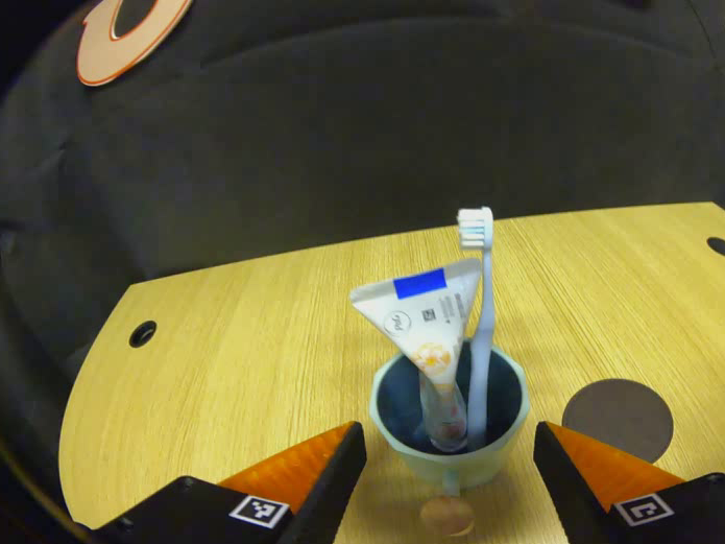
(1) Can you tell how far point (267, 486) is from the camera, in centimeters? A rough figure will do.
Solution: 9 cm
(2) How far does the camera sit from point (531, 325), in centimeters? A rough figure will do.
Solution: 28 cm
(3) Where along the depth axis is point (383, 496), counting from the camera, in centimeters? A rough figure will do.
Solution: 18 cm
